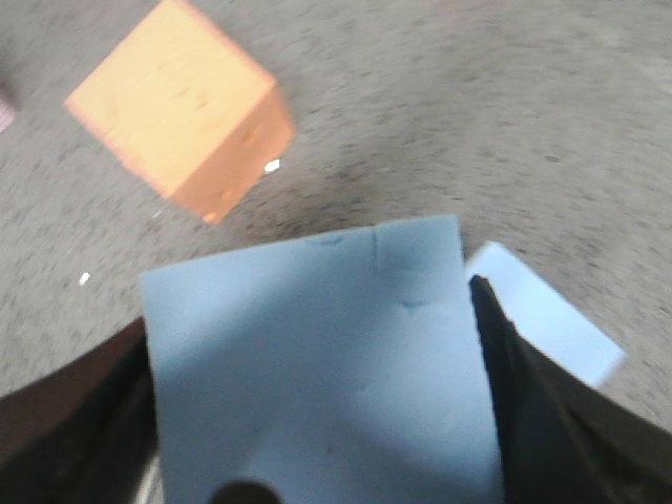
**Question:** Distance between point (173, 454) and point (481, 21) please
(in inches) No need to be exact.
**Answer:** 10 in

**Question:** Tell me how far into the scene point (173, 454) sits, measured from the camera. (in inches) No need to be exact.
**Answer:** 3 in

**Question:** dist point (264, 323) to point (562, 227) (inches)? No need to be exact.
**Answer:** 8 in

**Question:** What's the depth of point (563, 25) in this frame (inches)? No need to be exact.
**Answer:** 10 in

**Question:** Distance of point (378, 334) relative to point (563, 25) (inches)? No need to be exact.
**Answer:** 9 in

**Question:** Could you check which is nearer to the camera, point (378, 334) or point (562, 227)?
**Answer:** point (378, 334)

